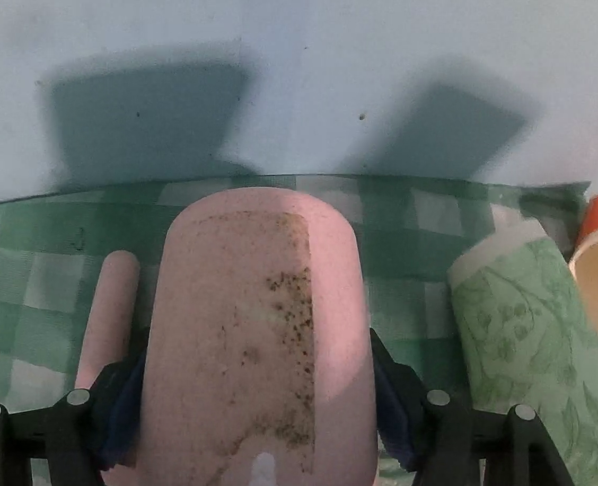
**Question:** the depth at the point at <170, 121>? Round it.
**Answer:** approx. 13cm

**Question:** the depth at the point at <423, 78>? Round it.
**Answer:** approx. 12cm

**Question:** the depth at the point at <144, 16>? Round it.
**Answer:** approx. 8cm

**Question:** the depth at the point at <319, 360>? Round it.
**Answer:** approx. 7cm

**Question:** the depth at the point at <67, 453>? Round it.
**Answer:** approx. 5cm

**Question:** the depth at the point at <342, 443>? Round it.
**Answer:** approx. 7cm

